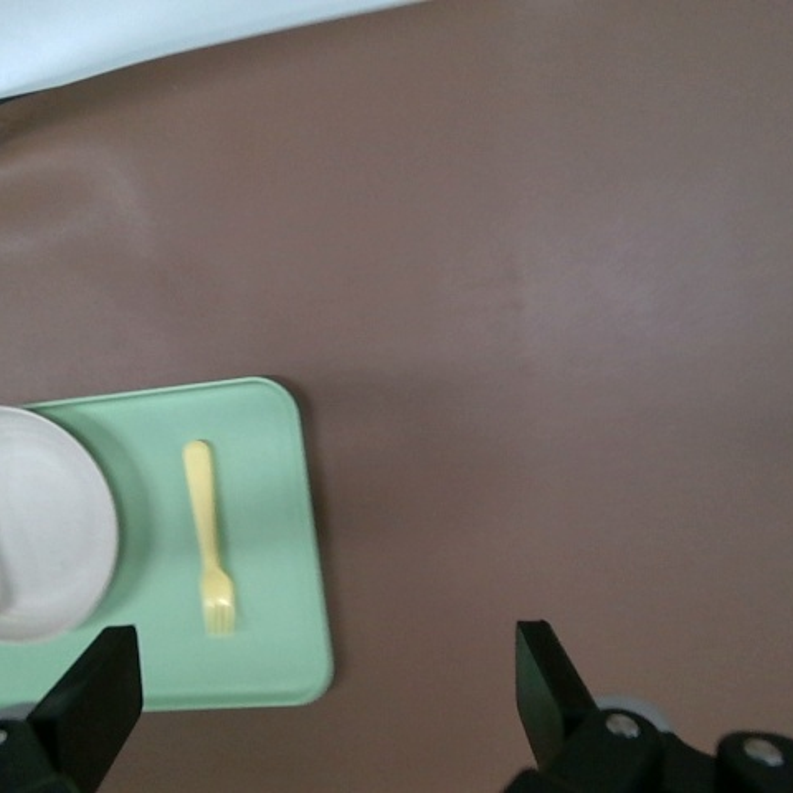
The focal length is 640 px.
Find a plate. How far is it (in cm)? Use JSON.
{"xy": [45, 527], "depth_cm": 53.4}
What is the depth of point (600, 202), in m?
0.459
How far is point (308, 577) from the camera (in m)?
0.509
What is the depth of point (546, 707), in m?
0.122
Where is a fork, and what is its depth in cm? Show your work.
Pixel: (218, 587)
Edges: (197, 440), (223, 633)
Span in the image = √((223 - 197)² + (633 - 440)²) = 195 px
Actual span ≈ 16.0 cm
Depth = focal length × actual span / span in the image = 640 × 16.0 / 195 = 52.5 cm
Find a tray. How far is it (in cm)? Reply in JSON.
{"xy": [273, 661], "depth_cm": 51.7}
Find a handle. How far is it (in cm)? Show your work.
Pixel: (195, 453)
Edges: (196, 442), (208, 566)
Span in the image = √((208 - 196)² + (566 - 442)²) = 125 px
Actual span ≈ 10.2 cm
Depth = focal length × actual span / span in the image = 640 × 10.2 / 125 = 52.2 cm
